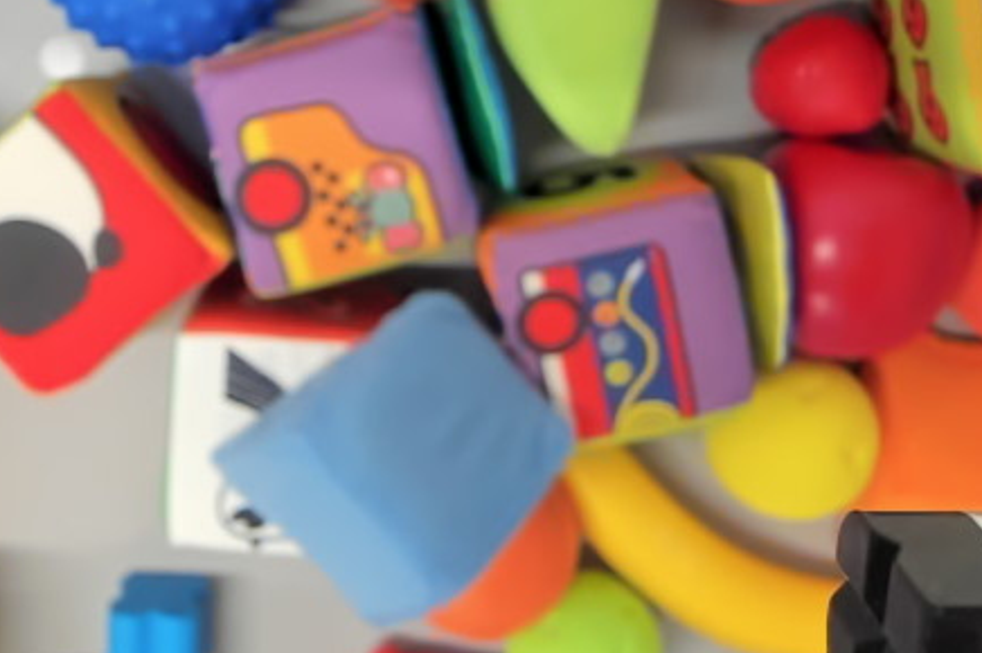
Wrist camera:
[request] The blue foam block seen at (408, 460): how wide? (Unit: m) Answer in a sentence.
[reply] The blue foam block seen at (408, 460) is roughly 0.089m across.
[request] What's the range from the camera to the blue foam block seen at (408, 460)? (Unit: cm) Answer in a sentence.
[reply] From where the picture was taken, the blue foam block seen at (408, 460) is about 34.4cm away.
